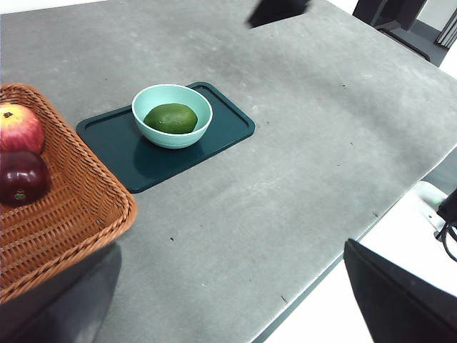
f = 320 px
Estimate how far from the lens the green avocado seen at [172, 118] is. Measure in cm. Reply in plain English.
The green avocado seen at [172, 118] is at a depth of 49.9 cm.
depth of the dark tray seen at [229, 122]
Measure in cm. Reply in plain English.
The range from the camera to the dark tray seen at [229, 122] is 58.6 cm.
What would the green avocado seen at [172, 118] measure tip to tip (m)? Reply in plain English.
End to end, the green avocado seen at [172, 118] spans about 0.076 m.
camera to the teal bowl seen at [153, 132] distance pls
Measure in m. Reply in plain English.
The depth of the teal bowl seen at [153, 132] is 0.473 m.
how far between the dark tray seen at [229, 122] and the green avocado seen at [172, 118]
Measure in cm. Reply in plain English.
The 3D distance between the dark tray seen at [229, 122] and the green avocado seen at [172, 118] comes to 12.3 cm.
